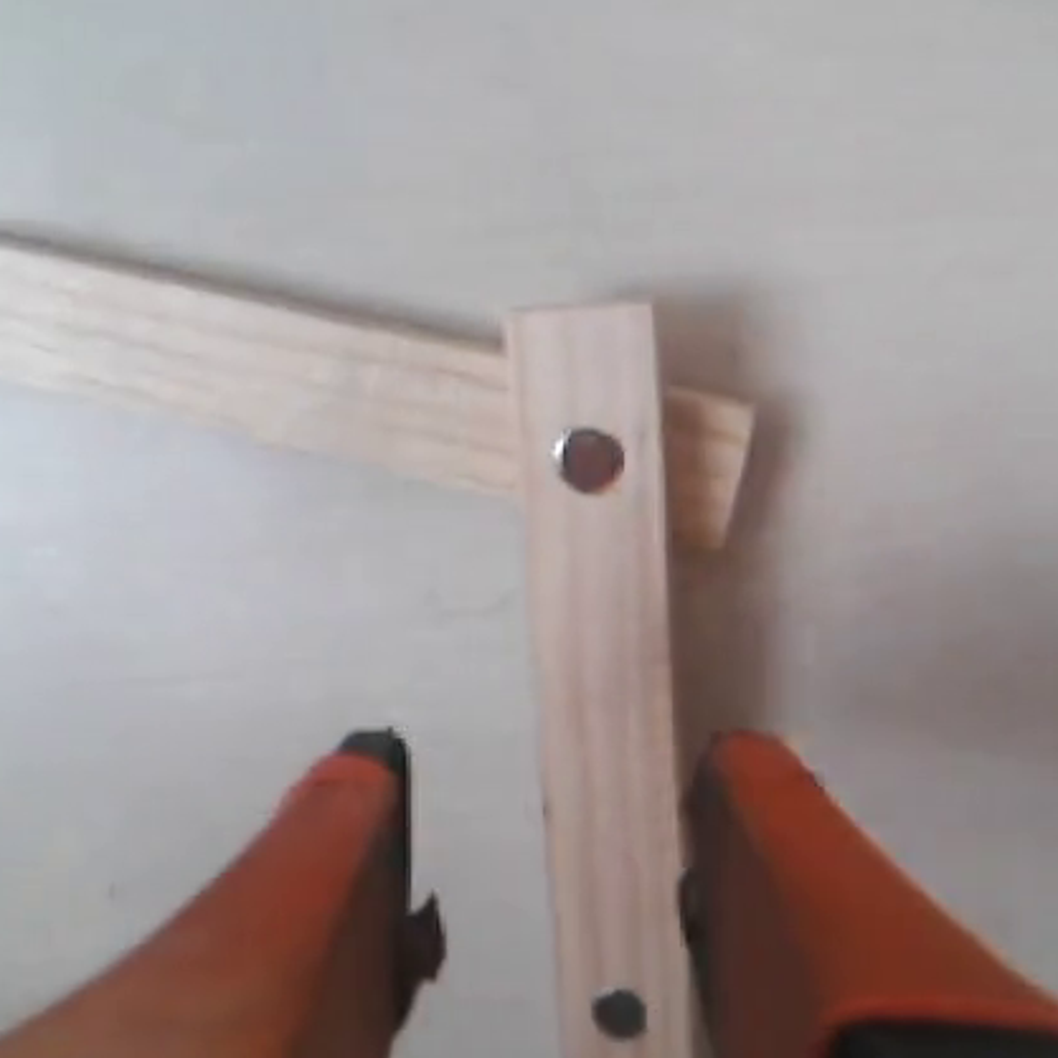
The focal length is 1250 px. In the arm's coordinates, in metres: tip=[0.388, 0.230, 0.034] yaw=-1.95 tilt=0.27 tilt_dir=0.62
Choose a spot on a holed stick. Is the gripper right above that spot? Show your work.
Holed stick: at (597, 698)
Where the gripper would land: (610, 717)
Gap right in the image ~ -0.001 m
Gap up in the image ~ 0.003 m
Image right, in the arm's axes = (cos(yaw), sin(yaw)) = (cos(-1.95), sin(-1.95)) = (-0.370, -0.929)
Image up, in the arm's axes = (-sin(yaw), cos(yaw)) = (0.929, -0.370)
Move = gap right * image right + gap up * image up = -0.001 * (-0.370, -0.929) + 0.003 * (0.929, -0.370) = (0.003, 0.000) m
New position = tip + move = (0.388, 0.230) + (0.003, 0.000) = (0.391, 0.230) m
Length of the move = sqrt(0.003**2 + 0.000**2) = 0.003 m
Lined up (within 0.02 m)? 0.003 < 0.02, so yes
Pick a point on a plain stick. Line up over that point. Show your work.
Plain stick: at (229, 361)
Where the gripper would land: (610, 717)
Gap right in the image ~ -0.052 m
Gap up in the image ~ 0.038 m
Image right, in the arm's axes = (cos(yaw), sin(yaw)) = (cos(-1.95), sin(-1.95)) = (-0.370, -0.929)
Image up, in the arm's axes = (-sin(yaw), cos(yaw)) = (0.929, -0.370)
Move = gap right * image right + gap up * image up = -0.052 * (-0.370, -0.929) + 0.038 * (0.929, -0.370) = (0.055, 0.034) m
New position = tip + move = (0.388, 0.230) + (0.055, 0.034) = (0.443, 0.264) m
Length of the move = sqrt(0.055**2 + 0.034**2) = 0.065 m
Lined up to begin with (within 0.02 m)? 0.065 >= 0.02, so no
